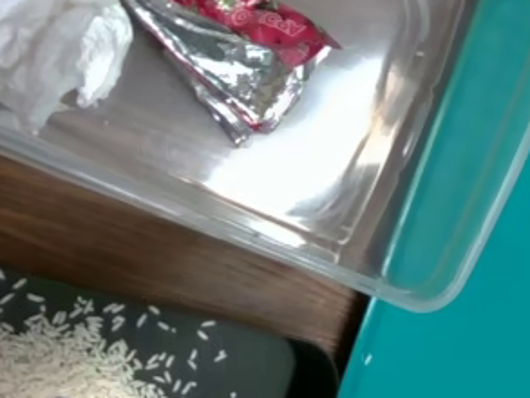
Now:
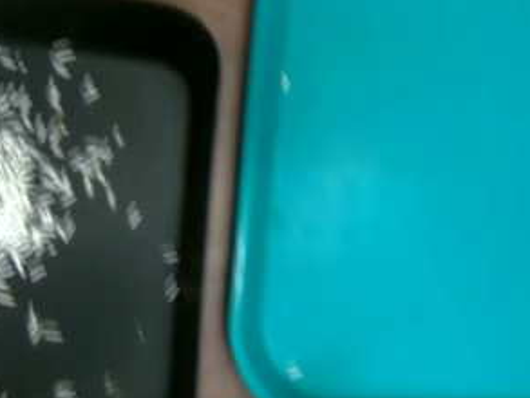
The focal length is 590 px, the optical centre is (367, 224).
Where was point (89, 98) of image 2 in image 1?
[218, 358]
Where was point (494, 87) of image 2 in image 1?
[520, 373]
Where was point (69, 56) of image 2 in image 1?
[211, 323]
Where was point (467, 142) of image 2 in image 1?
out of view
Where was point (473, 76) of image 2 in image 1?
[507, 363]
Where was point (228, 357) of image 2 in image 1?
out of view
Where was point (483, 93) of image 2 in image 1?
[511, 377]
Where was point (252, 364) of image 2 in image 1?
out of view
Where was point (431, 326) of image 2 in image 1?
out of view
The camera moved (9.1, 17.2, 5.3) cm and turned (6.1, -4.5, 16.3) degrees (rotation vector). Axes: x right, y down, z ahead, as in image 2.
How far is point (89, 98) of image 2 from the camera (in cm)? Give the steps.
Same point in image 1: (218, 358)
Lens distortion: small
With the camera's turn undone = (218, 358) rotated by (-6.1, 4.5, -16.3) degrees = (315, 454)
Shift in y = 454 - 98 = 356 px
Pixels from centre = 454 - 224 = 230 px
Depth = (focal length · move down - pixels from centre · move ahead) / shift = (590 · 17.2 - 230 · 5.3) / 356 = (10148 - 1219) / 356 = 8929 / 356 = 25.1 cm
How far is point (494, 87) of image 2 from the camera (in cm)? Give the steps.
Same point in image 1: (520, 373)
Lens distortion: small
With the camera's turn undone = (520, 373) rotated by (-6.1, 4.5, -16.3) degrees = (623, 387)
Shift in y = 387 - 87 = 300 px
Pixels from centre = 387 - 224 = 163 px
Depth = (focal length · move down - pixels from centre · move ahead) / shift = (590 · 17.2 - 163 · 5.3) / 300 = (10148 - 863.9) / 300 = 9284.1 / 300 = 30.9 cm
